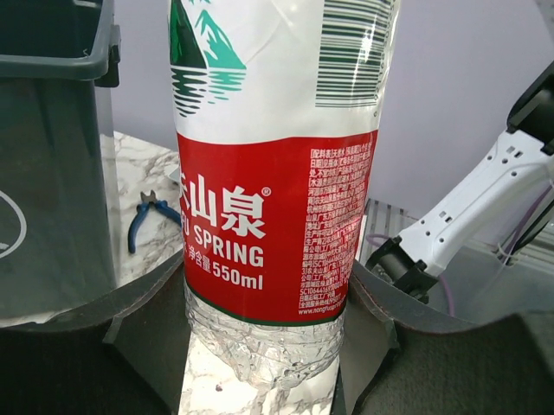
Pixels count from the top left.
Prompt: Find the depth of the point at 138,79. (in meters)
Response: ~0.765 meters

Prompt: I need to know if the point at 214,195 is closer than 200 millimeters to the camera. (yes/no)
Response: yes

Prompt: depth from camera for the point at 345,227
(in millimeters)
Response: ~91 millimeters

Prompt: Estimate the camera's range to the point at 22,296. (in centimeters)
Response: ~40.7 centimeters

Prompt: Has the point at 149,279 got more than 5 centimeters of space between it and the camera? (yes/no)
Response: yes

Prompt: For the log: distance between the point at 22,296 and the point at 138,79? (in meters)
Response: ~0.539 meters

